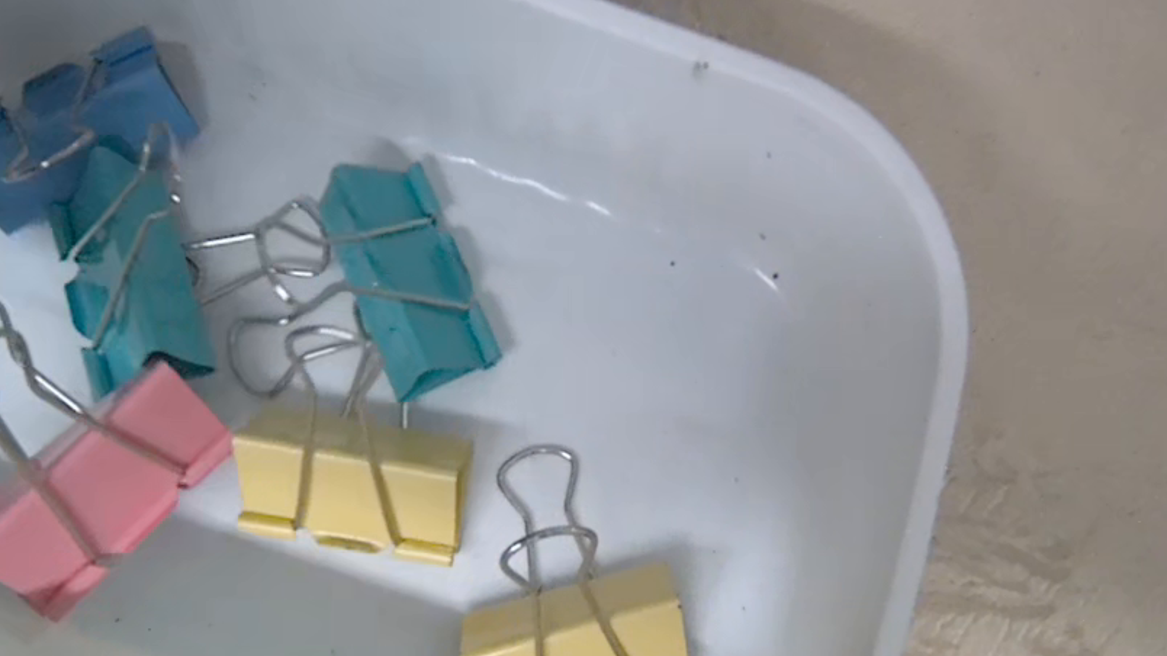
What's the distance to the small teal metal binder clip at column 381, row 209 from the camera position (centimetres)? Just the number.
25.0

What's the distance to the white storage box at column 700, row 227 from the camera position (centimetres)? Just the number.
25.4

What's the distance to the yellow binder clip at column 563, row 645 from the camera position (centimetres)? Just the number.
22.2

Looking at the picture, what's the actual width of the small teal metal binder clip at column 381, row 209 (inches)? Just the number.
1.1

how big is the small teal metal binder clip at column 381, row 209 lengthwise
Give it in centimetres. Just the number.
5.8

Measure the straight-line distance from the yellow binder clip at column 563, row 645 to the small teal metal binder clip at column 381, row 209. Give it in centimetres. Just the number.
11.3

